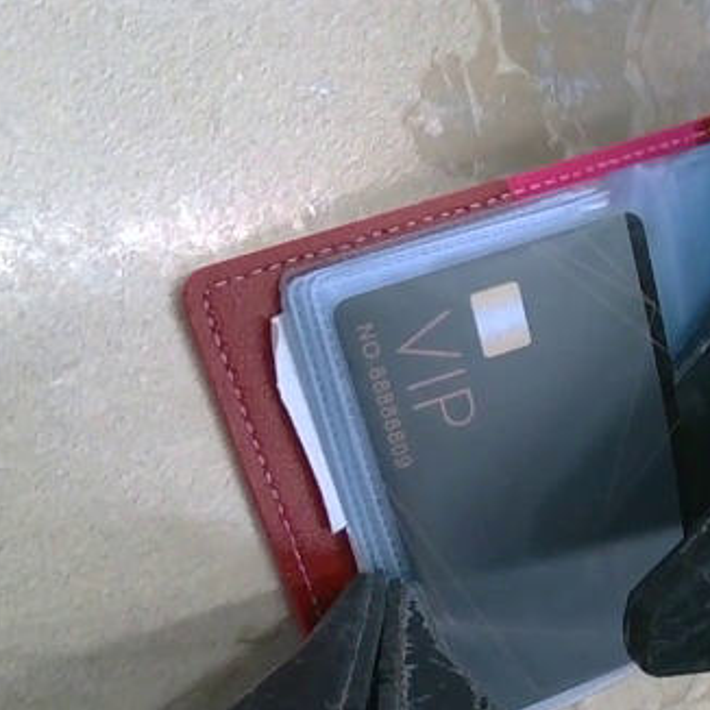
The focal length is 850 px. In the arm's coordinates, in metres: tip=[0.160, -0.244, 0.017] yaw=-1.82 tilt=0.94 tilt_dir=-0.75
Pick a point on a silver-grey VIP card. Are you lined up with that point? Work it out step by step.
Silver-grey VIP card: at (508, 369)
Where the gripper would land if it went straight down: (367, 591)
Error right in the picture ≈ 0.016 m
Error up in the picture ≈ 0.039 m
Picture right, in the arm's axes = (cos(yaw), sin(yaw)) = (cos(-1.82), sin(-1.82)) = (-0.247, -0.969)
Picture up, in the arm's axes = (-sin(yaw), cos(yaw)) = (0.969, -0.247)
Move = error right × picture right + error up × picture up = 0.016 × (-0.247, -0.969) + 0.039 × (0.969, -0.247) = (0.034, -0.025) m
Target = tip + move = (0.160, -0.244) + (0.034, -0.025) = (0.194, -0.269) m
Distance to move = √(0.034² + (-0.025)²) = 0.042 m
Lined up (within 0.02 m)? 0.042 ≥ 0.02, so no
